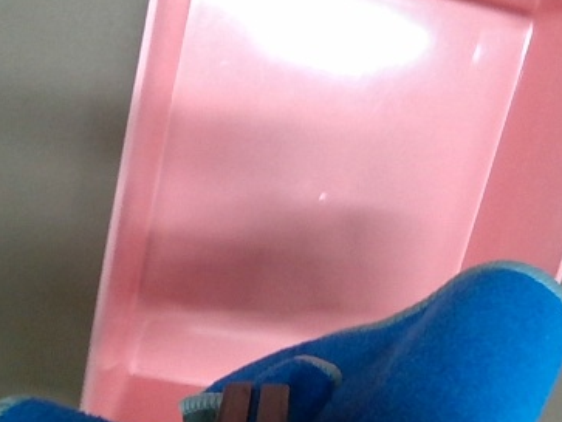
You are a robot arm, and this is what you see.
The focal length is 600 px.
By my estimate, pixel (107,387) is 361 mm from the camera.
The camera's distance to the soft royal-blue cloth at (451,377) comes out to 159 mm.
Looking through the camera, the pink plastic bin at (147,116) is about 311 mm away.
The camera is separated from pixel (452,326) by 175 mm.
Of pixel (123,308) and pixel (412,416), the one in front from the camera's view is pixel (412,416).
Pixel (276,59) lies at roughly 376 mm from the camera.
